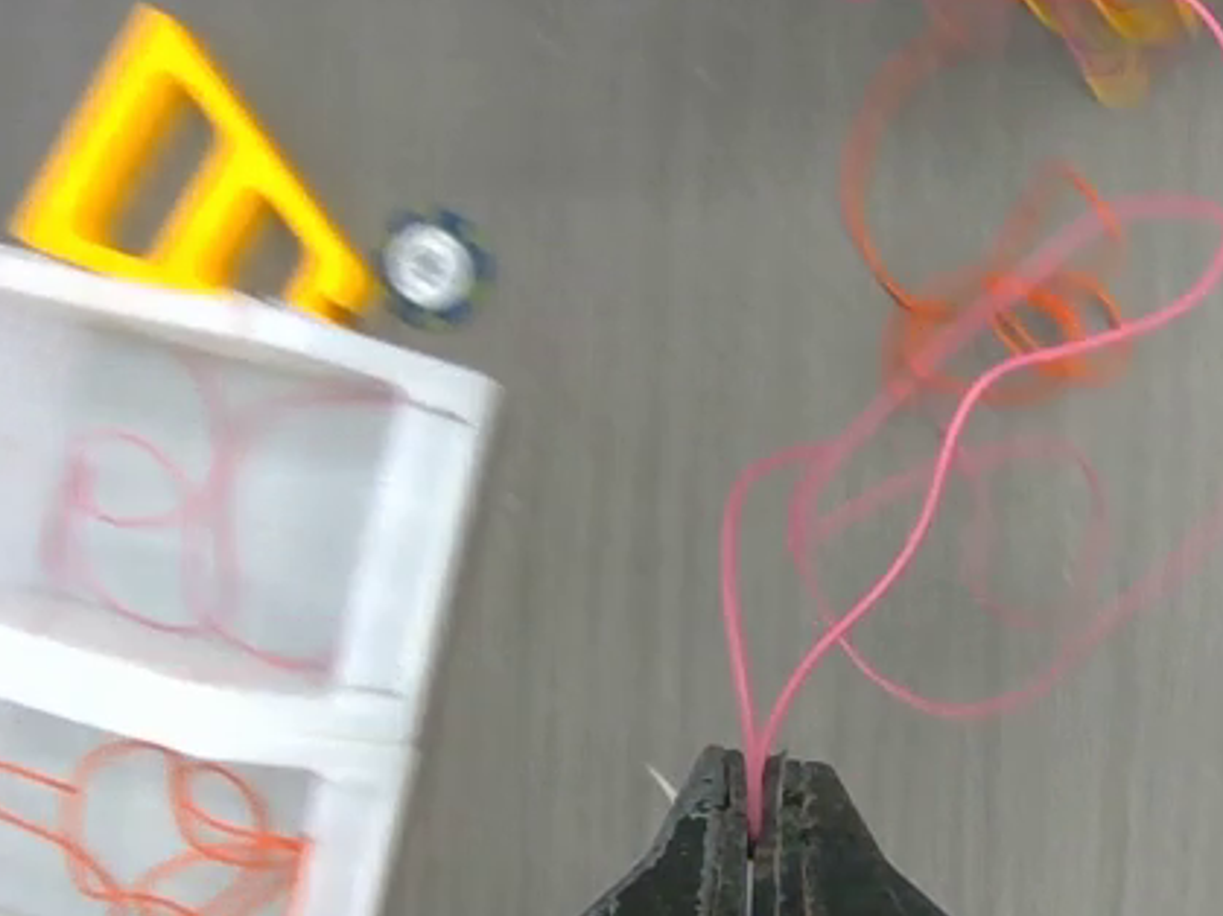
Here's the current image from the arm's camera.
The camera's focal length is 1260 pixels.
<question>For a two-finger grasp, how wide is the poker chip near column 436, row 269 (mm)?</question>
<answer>40 mm</answer>
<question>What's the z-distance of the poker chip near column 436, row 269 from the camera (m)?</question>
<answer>0.433 m</answer>
